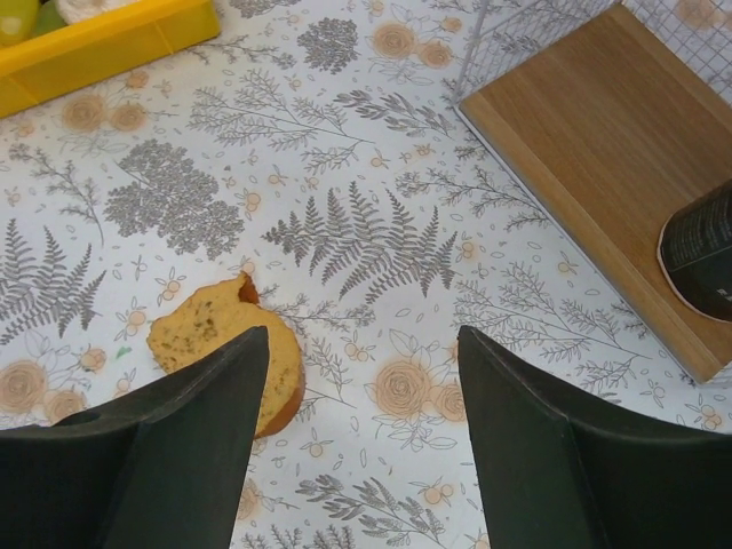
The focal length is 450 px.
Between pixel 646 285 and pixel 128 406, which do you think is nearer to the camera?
pixel 128 406

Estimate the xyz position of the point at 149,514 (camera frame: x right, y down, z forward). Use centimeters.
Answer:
(-3.4, 3.7, 6.9)

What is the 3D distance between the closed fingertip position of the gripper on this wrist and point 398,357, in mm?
198

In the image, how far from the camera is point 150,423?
7.1 centimetres

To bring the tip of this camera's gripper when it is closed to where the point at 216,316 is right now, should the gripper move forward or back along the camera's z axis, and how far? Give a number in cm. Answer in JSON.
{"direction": "forward", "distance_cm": 17.5}

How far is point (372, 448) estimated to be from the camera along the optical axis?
325mm

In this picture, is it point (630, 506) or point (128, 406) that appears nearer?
point (630, 506)

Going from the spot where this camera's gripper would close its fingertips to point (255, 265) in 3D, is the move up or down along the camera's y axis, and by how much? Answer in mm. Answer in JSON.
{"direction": "up", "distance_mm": 30}

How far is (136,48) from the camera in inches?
15.16

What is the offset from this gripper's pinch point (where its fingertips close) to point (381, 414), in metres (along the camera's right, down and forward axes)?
(0.012, 0.080, 0.182)

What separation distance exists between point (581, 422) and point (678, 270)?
32.0 centimetres

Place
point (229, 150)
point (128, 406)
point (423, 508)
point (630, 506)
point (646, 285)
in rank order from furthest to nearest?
1. point (229, 150)
2. point (646, 285)
3. point (423, 508)
4. point (128, 406)
5. point (630, 506)

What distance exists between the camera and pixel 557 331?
13.63 inches

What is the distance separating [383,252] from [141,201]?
0.207 meters

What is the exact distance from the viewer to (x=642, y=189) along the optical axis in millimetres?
363

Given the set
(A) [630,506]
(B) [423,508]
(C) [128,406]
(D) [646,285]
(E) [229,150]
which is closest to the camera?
(A) [630,506]

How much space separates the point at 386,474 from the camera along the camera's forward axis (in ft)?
1.052

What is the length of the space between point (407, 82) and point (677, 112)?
0.234 metres

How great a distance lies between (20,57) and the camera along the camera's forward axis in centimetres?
33.9

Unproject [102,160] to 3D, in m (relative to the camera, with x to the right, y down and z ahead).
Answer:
(-0.228, -0.102, 0.384)

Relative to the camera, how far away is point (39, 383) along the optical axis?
33.7 cm

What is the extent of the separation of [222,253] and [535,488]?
0.323 metres

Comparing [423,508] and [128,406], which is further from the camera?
[423,508]

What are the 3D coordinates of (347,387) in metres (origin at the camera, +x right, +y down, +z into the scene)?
(-0.014, 0.080, 0.336)

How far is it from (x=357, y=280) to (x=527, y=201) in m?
0.157

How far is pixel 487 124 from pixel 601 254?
0.463 feet

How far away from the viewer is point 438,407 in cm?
33.2
